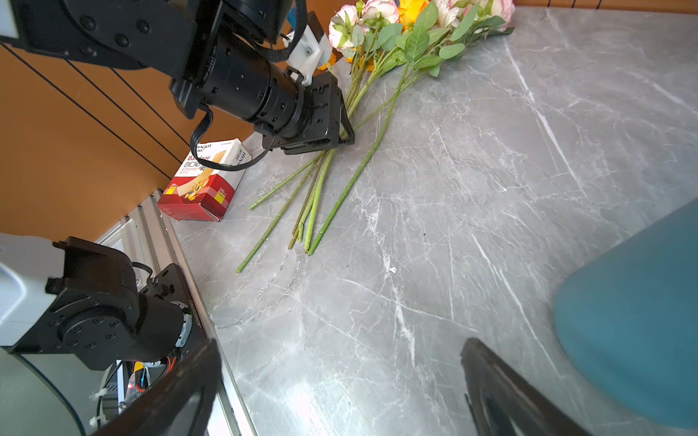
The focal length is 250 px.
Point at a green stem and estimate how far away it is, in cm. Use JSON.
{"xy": [316, 159], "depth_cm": 38.8}
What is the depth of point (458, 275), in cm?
24.7
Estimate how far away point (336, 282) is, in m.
0.284
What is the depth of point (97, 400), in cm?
30.0
